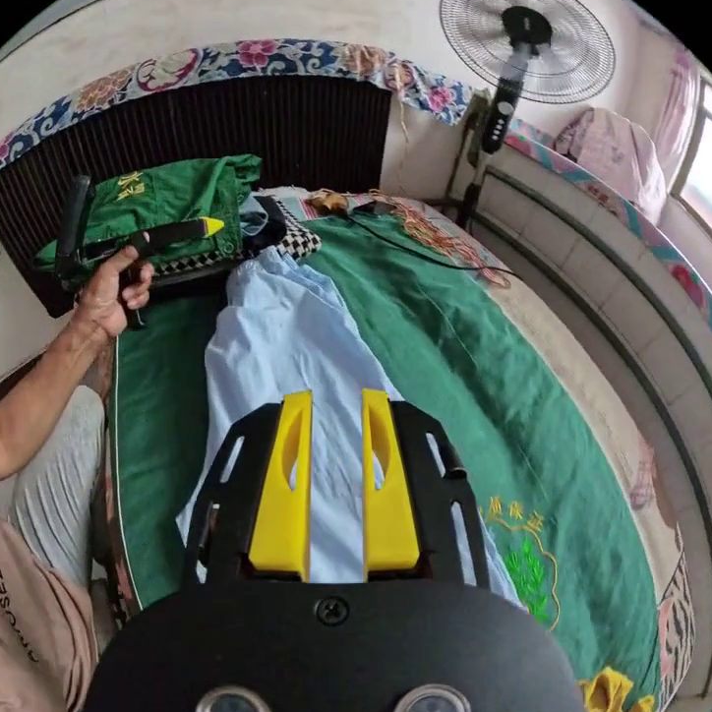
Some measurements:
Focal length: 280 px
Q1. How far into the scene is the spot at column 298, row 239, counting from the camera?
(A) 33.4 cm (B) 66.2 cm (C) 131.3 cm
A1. B

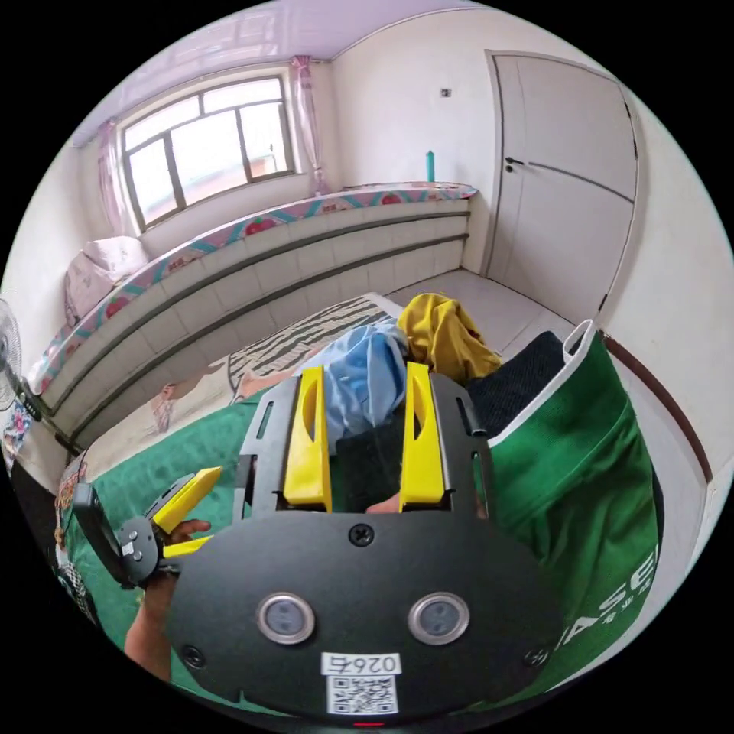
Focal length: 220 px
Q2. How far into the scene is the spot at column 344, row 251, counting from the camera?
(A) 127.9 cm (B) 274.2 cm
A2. A

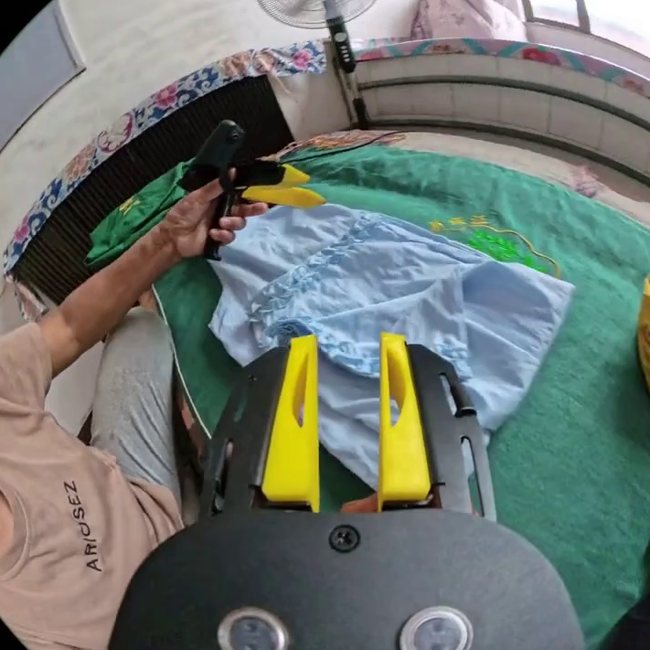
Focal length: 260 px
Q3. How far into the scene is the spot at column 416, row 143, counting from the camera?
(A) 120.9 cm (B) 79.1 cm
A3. B

